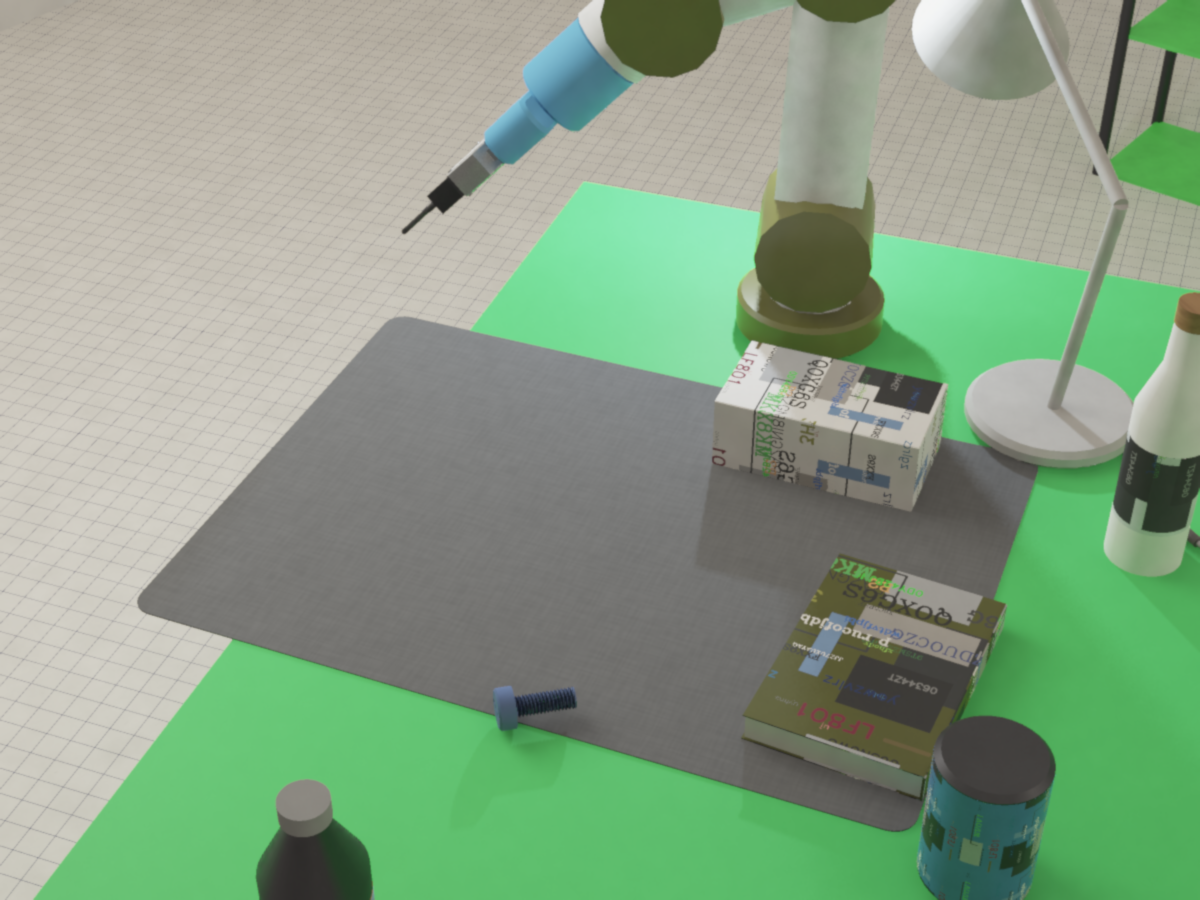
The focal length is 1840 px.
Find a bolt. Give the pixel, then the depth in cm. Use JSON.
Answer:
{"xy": [528, 704], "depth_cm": 128.3}

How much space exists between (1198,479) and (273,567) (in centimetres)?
70.8

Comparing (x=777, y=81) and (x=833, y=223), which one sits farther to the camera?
(x=777, y=81)

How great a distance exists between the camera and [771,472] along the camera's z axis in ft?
4.977

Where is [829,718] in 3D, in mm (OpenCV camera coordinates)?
(158, 185, 1268)

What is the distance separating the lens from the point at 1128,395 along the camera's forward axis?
1.617m

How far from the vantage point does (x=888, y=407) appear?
149.0cm

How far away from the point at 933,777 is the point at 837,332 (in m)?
0.595

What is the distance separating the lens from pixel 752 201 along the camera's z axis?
10.360 feet

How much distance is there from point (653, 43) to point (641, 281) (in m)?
0.284

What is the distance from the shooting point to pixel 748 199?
10.378ft

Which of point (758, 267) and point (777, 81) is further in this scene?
point (777, 81)

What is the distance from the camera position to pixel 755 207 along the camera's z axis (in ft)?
10.305

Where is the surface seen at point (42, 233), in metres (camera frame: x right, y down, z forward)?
(-0.932, -0.362, 3.073)

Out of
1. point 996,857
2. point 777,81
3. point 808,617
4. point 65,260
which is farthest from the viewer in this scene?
point 777,81

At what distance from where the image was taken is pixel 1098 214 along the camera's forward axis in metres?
3.121

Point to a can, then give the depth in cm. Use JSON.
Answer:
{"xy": [985, 810], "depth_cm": 110.3}

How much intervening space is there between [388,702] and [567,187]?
1.990 metres

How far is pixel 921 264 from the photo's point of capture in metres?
1.794
